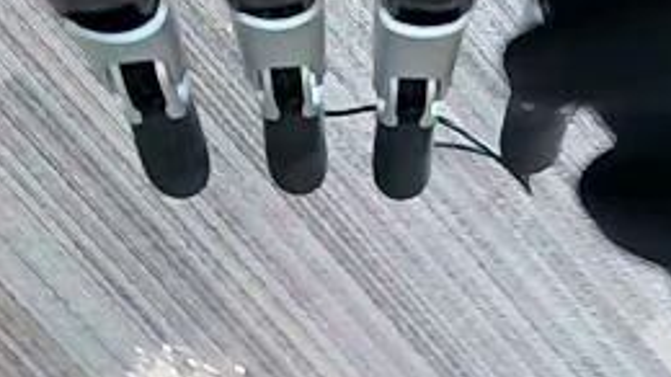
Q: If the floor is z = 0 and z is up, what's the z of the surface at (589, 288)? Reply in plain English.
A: Its height is 0.0 inches.
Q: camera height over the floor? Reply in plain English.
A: The camera is at 23.1 inches.
